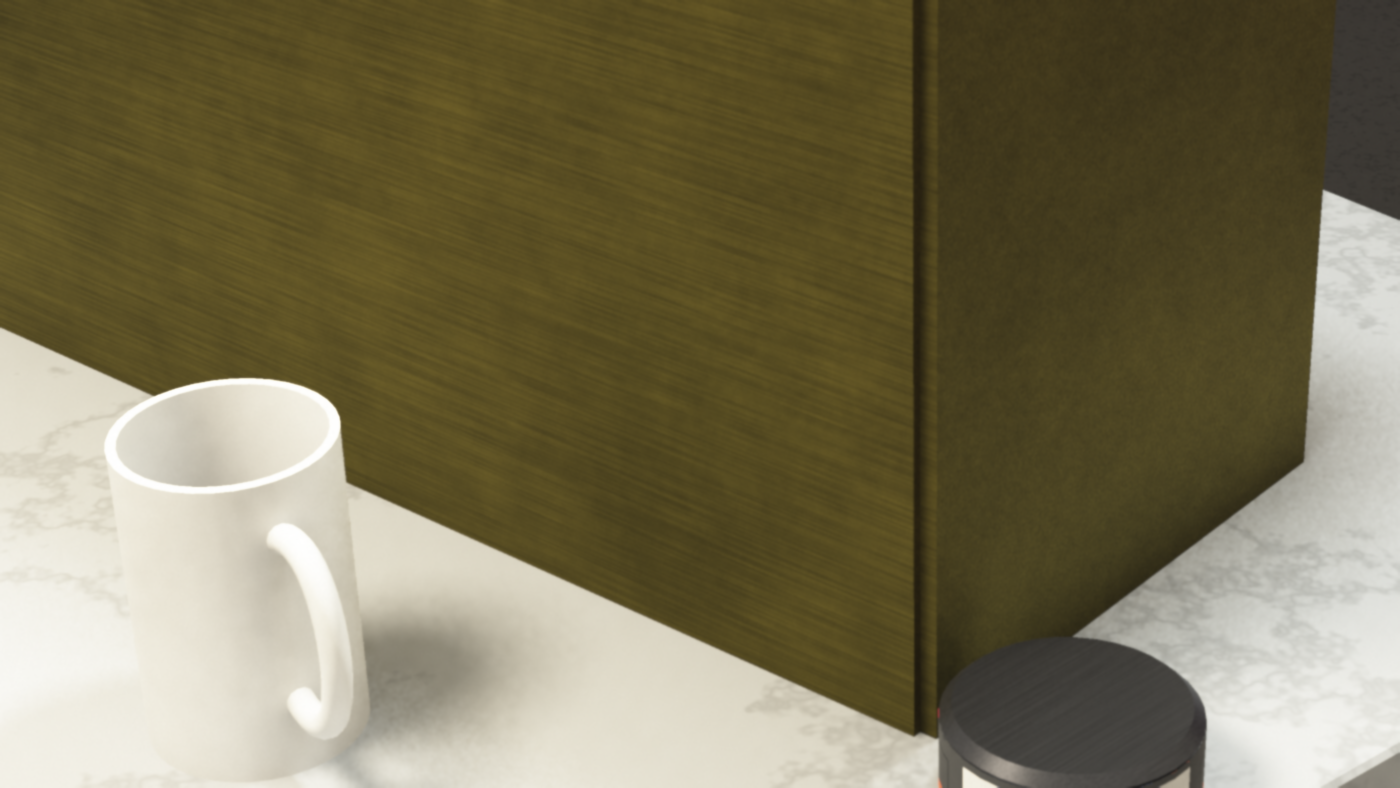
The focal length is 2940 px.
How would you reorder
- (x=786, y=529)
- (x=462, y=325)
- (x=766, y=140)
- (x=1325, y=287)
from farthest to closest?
(x=1325, y=287), (x=462, y=325), (x=786, y=529), (x=766, y=140)

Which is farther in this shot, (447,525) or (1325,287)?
(1325,287)

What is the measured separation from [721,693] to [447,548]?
5.67 inches

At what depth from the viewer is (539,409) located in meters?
1.050

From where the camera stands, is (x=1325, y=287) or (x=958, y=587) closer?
(x=958, y=587)

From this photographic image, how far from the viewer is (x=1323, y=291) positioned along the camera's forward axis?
126.3cm

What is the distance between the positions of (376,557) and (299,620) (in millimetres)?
145

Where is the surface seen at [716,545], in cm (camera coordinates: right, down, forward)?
(0.6, 5.2, 101.4)

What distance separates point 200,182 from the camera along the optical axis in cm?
113.6

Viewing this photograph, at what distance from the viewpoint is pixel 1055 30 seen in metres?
0.911

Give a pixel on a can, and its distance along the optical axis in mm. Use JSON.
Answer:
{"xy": [1070, 720], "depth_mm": 928}

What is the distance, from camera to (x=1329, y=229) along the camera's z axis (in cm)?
131.7

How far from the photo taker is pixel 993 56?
88.9 cm

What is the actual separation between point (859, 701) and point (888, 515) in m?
0.079

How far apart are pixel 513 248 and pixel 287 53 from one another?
0.393 feet

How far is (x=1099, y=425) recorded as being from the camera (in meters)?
1.005

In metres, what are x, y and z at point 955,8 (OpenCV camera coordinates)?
(0.075, -0.114, 0.866)

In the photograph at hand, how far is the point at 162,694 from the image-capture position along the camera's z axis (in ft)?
3.183
